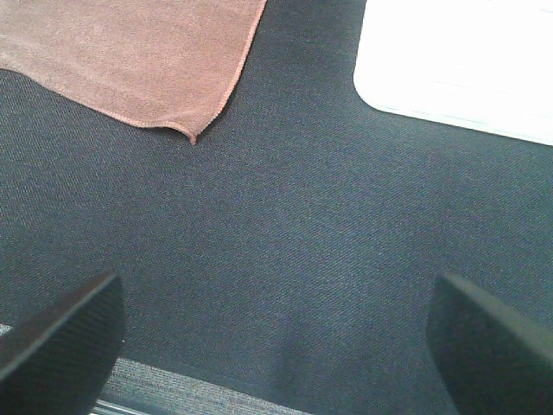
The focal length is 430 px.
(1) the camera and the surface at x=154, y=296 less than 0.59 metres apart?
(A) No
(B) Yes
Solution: B
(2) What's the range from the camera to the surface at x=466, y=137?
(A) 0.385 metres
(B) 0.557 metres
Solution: A
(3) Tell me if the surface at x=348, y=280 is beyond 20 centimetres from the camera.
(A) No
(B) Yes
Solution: B
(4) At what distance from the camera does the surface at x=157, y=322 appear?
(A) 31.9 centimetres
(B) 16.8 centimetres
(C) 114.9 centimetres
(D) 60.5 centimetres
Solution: A
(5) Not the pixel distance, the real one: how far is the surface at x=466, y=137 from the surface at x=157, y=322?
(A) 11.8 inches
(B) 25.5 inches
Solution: A
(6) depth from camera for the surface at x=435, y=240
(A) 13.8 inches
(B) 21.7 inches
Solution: A
